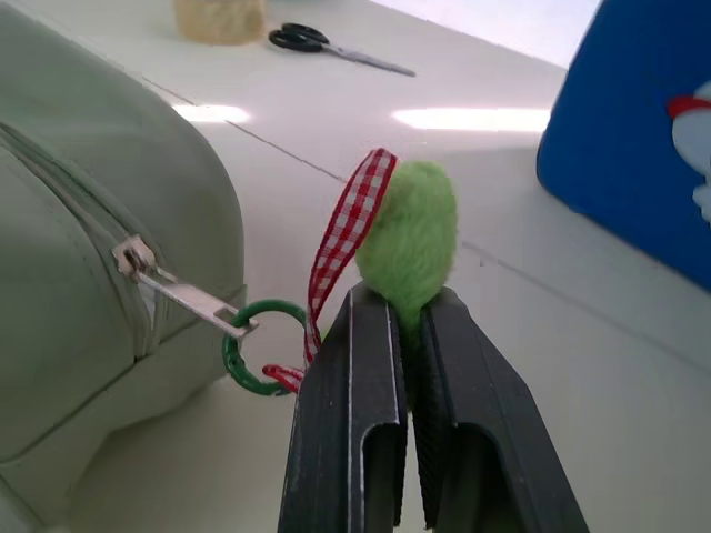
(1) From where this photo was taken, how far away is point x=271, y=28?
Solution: Approximately 51.5 cm.
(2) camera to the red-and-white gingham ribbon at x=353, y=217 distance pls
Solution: Approximately 8.2 cm.
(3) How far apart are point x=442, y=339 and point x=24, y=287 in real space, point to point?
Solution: Approximately 9.4 cm.
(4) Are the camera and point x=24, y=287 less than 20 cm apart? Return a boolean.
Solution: True
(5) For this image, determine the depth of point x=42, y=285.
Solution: Approximately 10.1 cm.
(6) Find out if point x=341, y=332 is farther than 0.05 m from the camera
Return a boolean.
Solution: True
